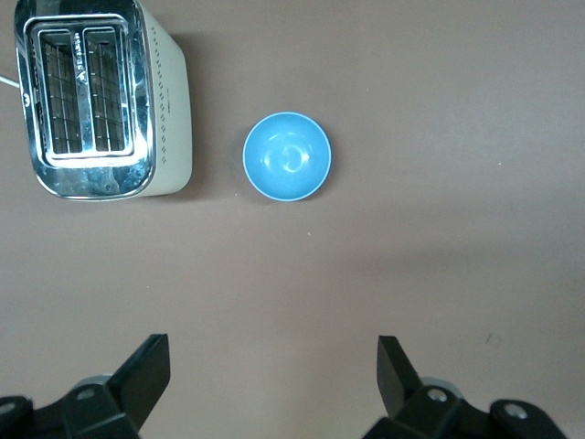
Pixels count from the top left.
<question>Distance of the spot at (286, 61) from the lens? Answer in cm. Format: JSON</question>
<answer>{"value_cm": 57.6}</answer>
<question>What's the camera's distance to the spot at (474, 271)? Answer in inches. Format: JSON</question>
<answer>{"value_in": 24.0}</answer>
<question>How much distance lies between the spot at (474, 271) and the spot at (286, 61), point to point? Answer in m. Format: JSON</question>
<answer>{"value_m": 0.476}</answer>
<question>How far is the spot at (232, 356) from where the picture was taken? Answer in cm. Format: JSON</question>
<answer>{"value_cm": 63.4}</answer>
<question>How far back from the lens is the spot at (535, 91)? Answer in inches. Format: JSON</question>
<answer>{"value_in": 22.6}</answer>
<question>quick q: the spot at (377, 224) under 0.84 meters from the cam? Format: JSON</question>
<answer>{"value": true}</answer>
